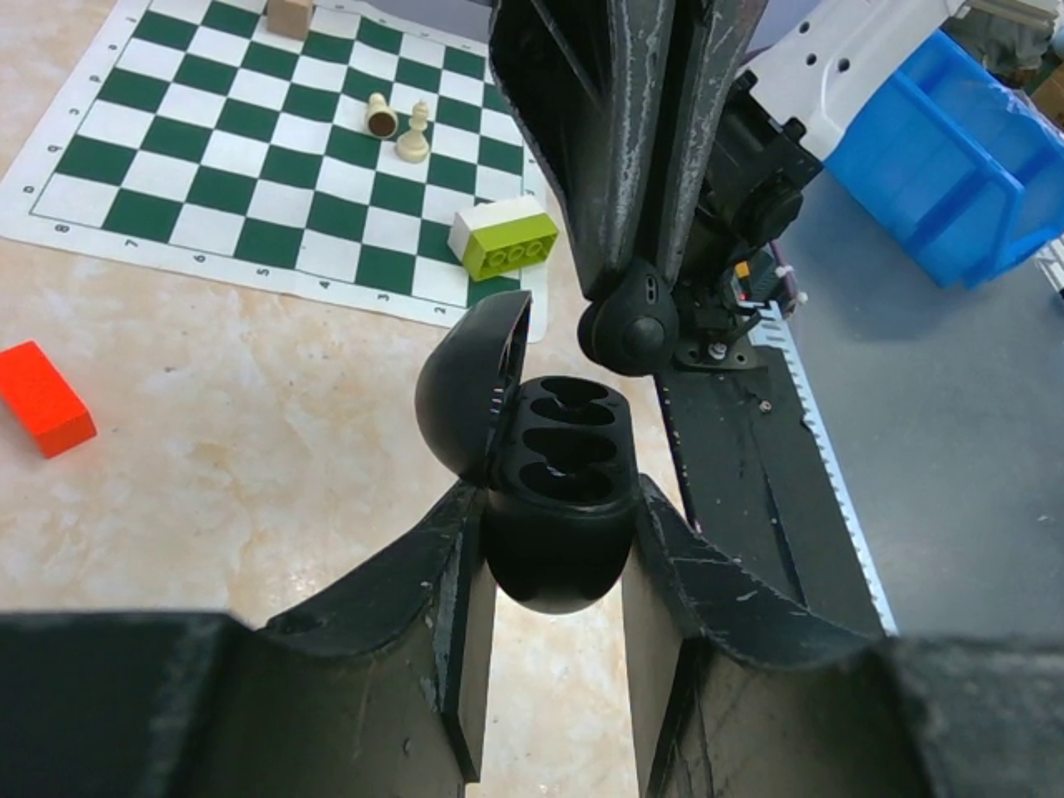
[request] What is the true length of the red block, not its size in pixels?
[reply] 5.5 centimetres or so.
